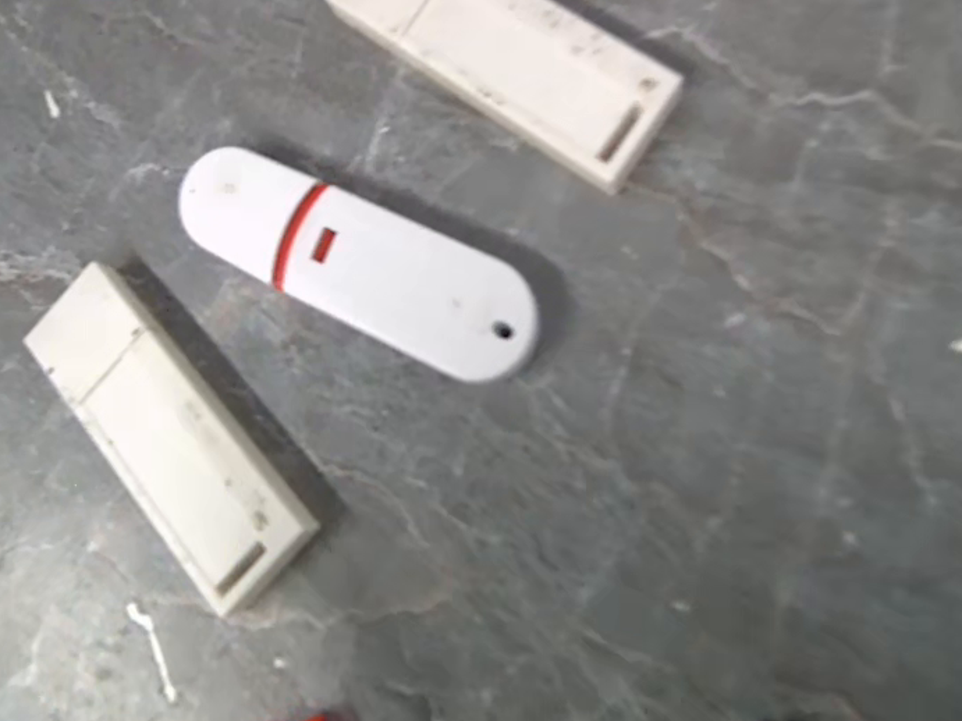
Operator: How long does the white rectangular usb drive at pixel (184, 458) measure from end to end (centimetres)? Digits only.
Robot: 5.6
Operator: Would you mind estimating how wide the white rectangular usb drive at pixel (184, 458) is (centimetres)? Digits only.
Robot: 1.9
